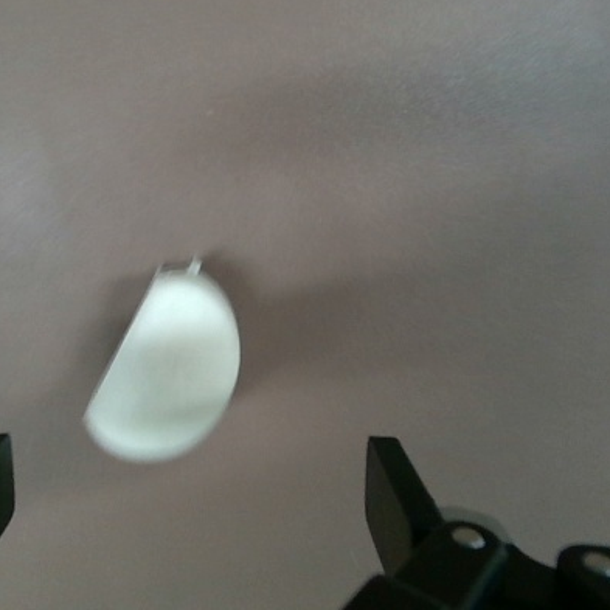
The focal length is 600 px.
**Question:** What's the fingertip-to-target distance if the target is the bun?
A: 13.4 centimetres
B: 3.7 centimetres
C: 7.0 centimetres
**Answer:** B

